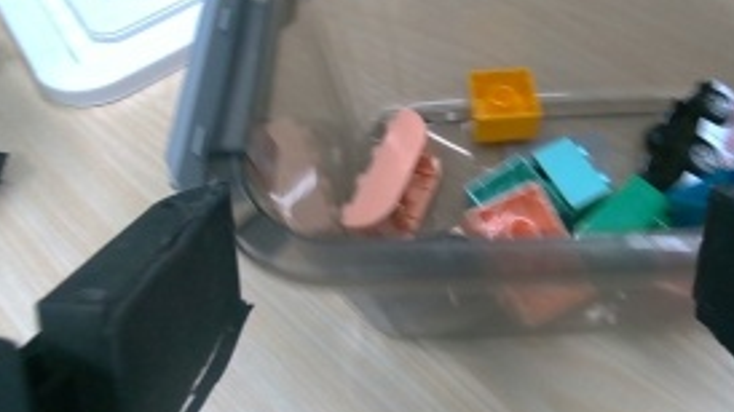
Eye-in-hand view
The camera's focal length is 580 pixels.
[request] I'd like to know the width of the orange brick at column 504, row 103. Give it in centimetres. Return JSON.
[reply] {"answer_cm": 3.4}
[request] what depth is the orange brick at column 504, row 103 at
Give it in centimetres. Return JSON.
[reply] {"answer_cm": 29.1}
